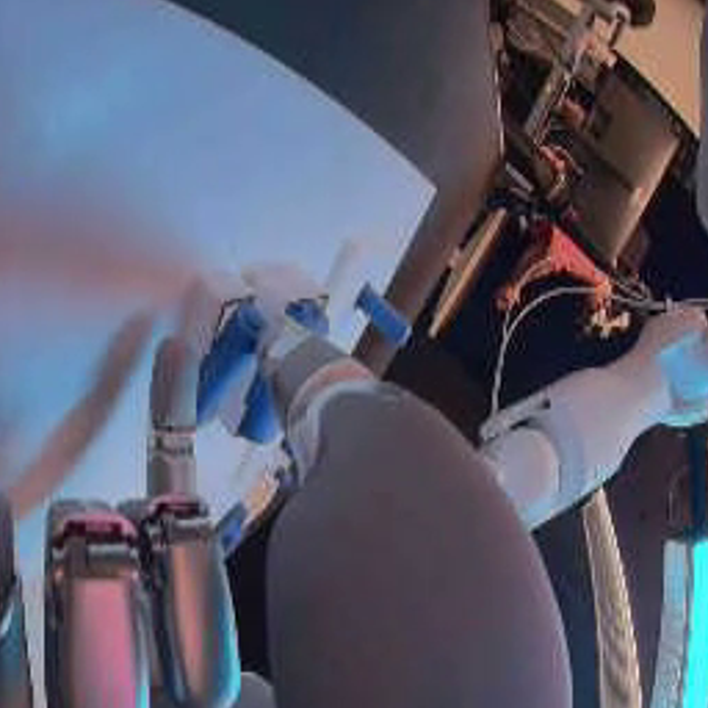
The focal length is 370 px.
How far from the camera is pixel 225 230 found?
124 mm

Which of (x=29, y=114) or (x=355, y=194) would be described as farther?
(x=355, y=194)

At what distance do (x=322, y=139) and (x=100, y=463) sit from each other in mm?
138

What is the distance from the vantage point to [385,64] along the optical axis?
0.539ft

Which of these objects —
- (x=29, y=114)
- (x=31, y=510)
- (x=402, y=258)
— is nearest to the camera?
(x=29, y=114)

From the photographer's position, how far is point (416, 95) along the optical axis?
0.208 m

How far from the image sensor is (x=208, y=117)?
94 mm

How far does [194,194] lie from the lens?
10.4 cm

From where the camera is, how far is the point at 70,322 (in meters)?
0.081

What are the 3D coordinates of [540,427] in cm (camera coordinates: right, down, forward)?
(20.7, 5.3, 39.4)

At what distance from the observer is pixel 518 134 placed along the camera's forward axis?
23.84 inches

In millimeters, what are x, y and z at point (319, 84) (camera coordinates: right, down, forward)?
(-7, -80, 130)

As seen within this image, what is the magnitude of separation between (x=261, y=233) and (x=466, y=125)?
272mm

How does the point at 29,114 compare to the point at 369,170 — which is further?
the point at 369,170

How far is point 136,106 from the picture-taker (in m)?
0.073

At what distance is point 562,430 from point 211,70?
414 mm

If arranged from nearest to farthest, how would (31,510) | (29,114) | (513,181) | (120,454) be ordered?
(29,114) < (31,510) < (120,454) < (513,181)

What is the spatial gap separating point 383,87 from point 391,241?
0.136m

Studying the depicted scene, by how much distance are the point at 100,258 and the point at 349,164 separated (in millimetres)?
127

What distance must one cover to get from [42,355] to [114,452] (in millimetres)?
57

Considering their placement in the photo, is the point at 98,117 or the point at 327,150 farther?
the point at 327,150

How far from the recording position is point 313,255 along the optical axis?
0.635 ft

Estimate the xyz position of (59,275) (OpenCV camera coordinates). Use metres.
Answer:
(-0.069, -0.020, 0.072)
